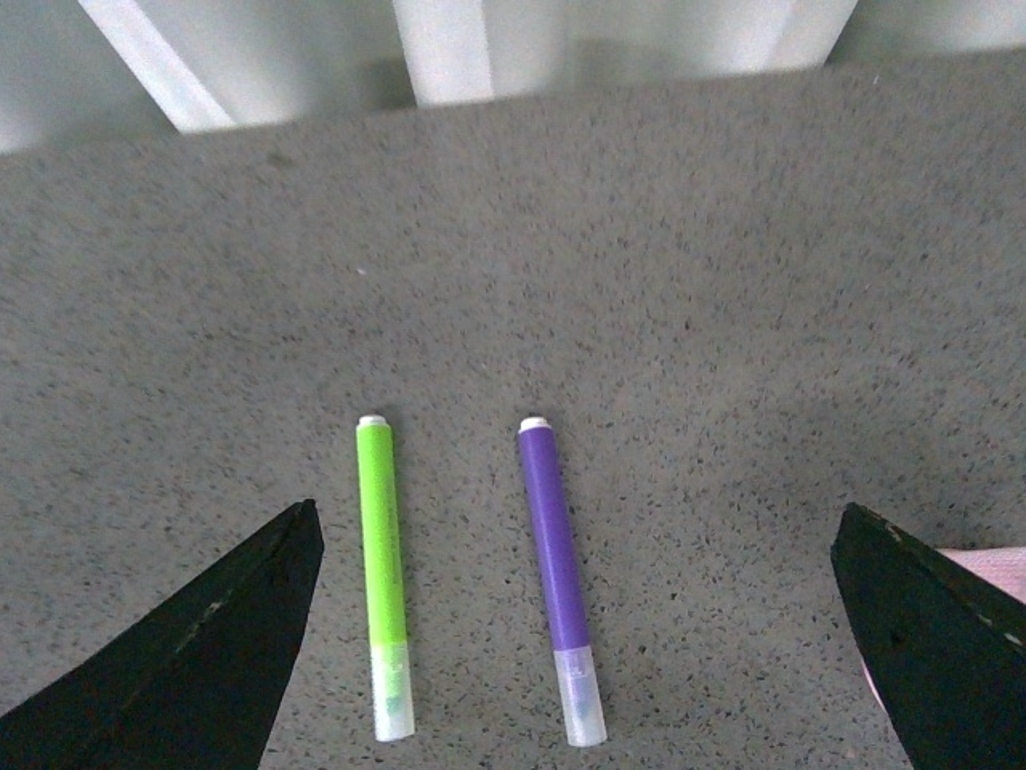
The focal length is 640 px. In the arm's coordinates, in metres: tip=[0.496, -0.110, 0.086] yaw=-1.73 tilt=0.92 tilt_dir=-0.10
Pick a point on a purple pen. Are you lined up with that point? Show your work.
Purple pen: pixel (561, 584)
Spot straight below the gripper: (557, 607)
Error right in the image ≈ 0.002 m
Error up in the image ≈ 0.008 m
Image right, in the arm's axes = (cos(yaw), sin(yaw)) = (cos(-1.73), sin(-1.73)) = (-0.159, -0.987)
Image up, in the arm's axes = (-sin(yaw), cos(yaw)) = (0.987, -0.159)
Move = error right × image right + error up × image up = 0.002 × (-0.159, -0.987) + 0.008 × (0.987, -0.159) = (0.008, -0.003) m
Goal = tip + move = (0.496, -0.110) + (0.008, -0.003) = (0.504, -0.113) m
Distance to move = √(0.008² + (-0.003)²) = 0.009 m
Lined up (within 0.02 m)? 0.009 < 0.02, so yes
